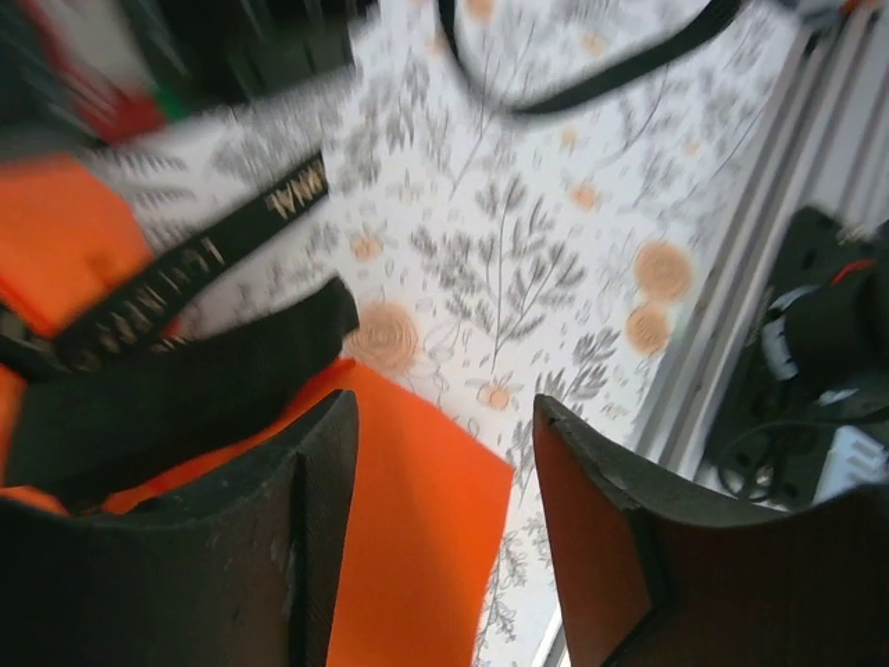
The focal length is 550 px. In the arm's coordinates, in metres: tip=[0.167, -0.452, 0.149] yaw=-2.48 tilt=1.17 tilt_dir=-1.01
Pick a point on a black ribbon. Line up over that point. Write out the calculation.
Black ribbon: at (209, 264)
Going straight down, the gripper lands at: (406, 430)
Gap right in the picture ≈ -0.087 m
Gap up in the picture ≈ 0.073 m
Picture right, in the arm's axes = (cos(yaw), sin(yaw)) = (cos(-2.48), sin(-2.48)) = (-0.789, -0.614)
Picture up, in the arm's axes = (-sin(yaw), cos(yaw)) = (0.614, -0.789)
Move = gap right · picture right + gap up · picture up = -0.087 · (-0.789, -0.614) + 0.073 · (0.614, -0.789) = (0.113, -0.004) m
New position = tip + move = (0.167, -0.452) + (0.113, -0.004) = (0.280, -0.456) m
Distance to move = √(0.113² + (-0.004)²) = 0.113 m
Lined up before moving (within 0.02 m)? 0.113 ≥ 0.02, so no
